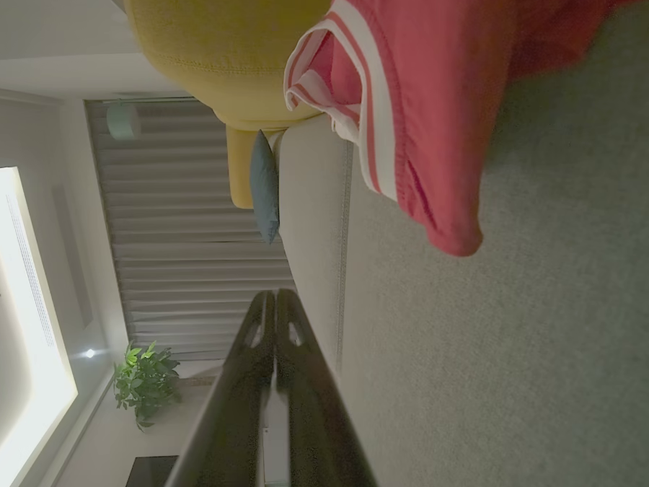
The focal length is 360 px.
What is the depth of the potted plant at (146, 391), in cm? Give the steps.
Real size ~ 76.9 cm
Opposite edges: (146, 348), (147, 426)
Apparent size = sqrt((147 - 146)**2 + (426 - 348)**2) = 78 px
Distance = focal length * real size / apparent size = 360 * 76.9 / 78 = 354.9 cm
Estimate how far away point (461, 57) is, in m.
0.102
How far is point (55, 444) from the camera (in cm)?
321.9
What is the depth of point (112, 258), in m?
3.930
